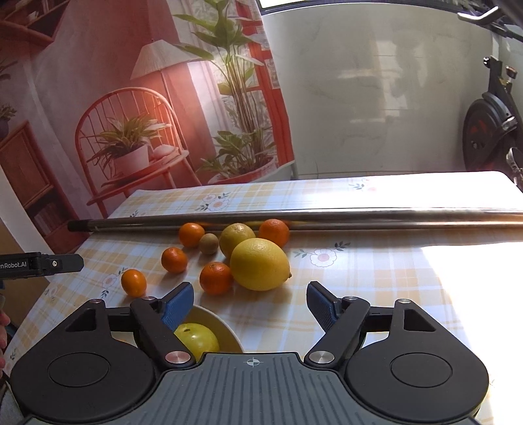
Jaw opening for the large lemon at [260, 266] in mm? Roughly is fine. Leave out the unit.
58

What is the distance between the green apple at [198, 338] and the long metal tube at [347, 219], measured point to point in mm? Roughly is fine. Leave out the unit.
216

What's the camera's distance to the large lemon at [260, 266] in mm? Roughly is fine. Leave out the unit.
235

